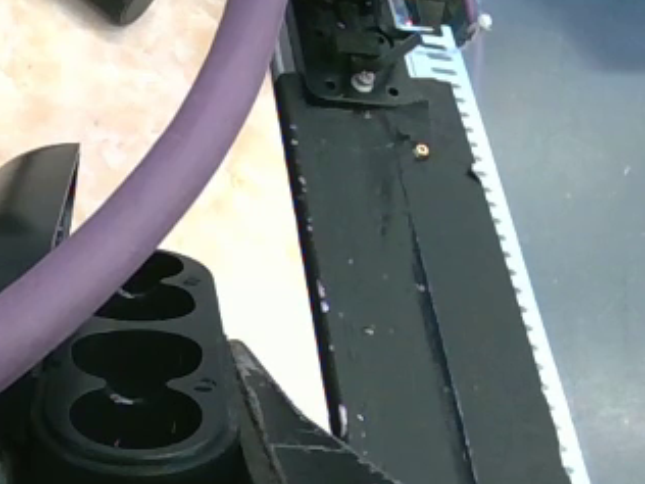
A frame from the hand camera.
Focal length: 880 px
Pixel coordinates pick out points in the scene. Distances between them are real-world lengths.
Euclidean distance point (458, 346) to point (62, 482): 15.7 inches
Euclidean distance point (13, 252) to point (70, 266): 0.6 inches
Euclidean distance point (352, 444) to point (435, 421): 1.9 inches
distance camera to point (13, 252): 3.9 inches
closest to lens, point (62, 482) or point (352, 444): point (62, 482)
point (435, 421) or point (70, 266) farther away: point (435, 421)
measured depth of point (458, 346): 18.8 inches
